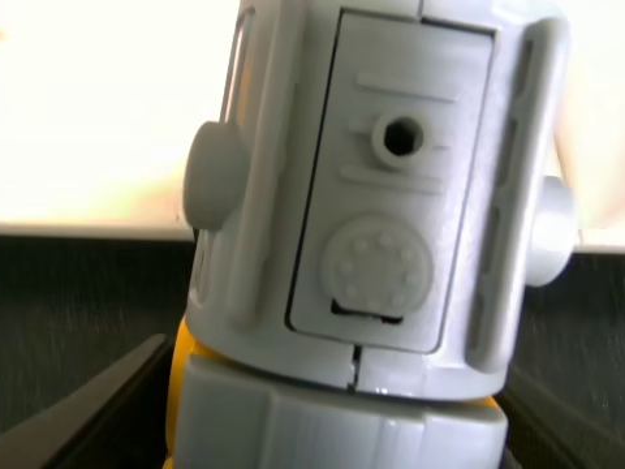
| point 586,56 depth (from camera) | 174 millimetres |
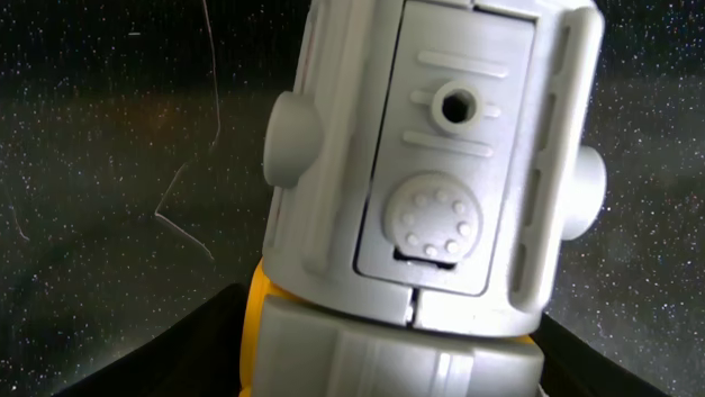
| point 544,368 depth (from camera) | 66 millimetres |
